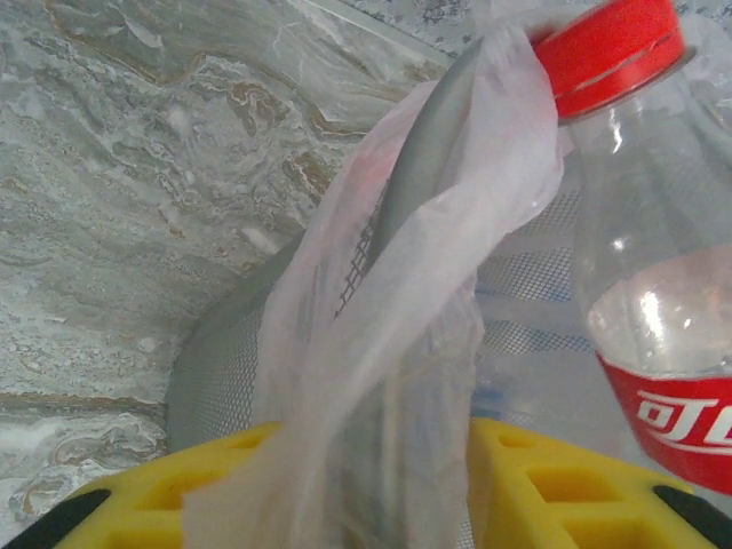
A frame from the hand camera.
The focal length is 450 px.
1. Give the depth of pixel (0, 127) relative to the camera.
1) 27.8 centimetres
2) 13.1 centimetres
1
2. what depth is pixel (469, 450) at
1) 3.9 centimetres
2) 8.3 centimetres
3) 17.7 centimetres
2
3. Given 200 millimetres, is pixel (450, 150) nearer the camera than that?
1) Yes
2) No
1
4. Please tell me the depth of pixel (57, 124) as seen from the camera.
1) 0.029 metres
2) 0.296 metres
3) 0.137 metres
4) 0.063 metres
2
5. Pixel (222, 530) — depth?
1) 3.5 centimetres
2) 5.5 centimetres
2
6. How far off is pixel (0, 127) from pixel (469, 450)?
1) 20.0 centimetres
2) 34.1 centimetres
2
